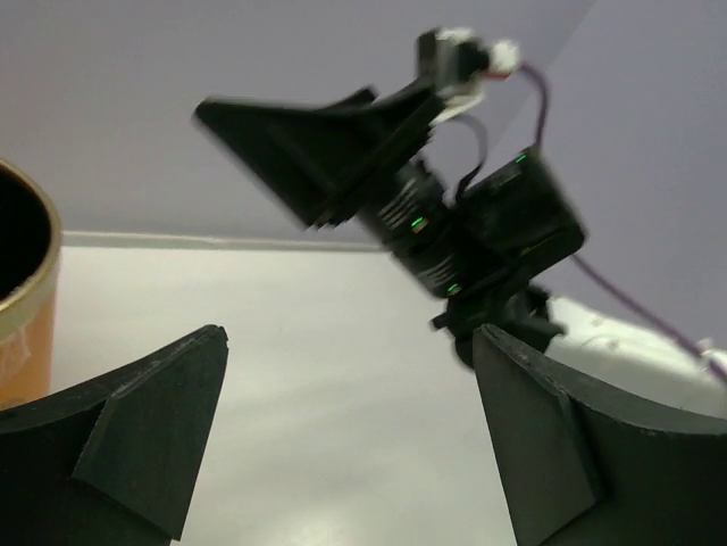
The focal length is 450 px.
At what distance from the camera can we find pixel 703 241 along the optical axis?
0.69 metres

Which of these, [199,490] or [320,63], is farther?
[320,63]

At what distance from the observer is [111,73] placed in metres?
0.55

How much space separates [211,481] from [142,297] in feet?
0.92

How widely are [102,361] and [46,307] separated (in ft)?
0.81

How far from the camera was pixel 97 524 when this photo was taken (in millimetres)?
79

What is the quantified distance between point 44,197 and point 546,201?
350mm

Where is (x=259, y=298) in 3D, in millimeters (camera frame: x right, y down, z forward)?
(-176, 31, 730)

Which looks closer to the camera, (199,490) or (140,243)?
(199,490)

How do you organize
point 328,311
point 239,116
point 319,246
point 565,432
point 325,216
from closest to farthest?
point 565,432, point 239,116, point 325,216, point 328,311, point 319,246

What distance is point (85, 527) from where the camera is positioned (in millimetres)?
76

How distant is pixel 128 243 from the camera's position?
0.69 meters

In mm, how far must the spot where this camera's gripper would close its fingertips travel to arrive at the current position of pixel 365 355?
609

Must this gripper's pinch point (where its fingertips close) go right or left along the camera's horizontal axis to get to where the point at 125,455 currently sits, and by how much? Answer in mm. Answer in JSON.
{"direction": "left", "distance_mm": 42}

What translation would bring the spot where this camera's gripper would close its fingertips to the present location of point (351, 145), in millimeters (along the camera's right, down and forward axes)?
(-2, -87, 84)

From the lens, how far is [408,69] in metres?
0.75

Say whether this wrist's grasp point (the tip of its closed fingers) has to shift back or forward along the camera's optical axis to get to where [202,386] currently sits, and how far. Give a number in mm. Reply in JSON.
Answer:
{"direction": "back", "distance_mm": 23}

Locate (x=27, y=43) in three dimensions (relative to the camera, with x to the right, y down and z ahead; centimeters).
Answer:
(-37.5, -26.0, 48.8)

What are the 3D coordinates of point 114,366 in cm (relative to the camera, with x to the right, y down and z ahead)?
(-30.5, 10.5, 53.2)

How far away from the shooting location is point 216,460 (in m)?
0.51

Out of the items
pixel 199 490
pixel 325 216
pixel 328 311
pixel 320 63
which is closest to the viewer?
pixel 325 216

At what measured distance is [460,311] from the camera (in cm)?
32.0

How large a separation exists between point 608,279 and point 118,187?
840mm

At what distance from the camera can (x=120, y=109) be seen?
58.3cm

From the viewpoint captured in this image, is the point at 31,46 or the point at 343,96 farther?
the point at 343,96

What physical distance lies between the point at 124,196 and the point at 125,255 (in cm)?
9.3
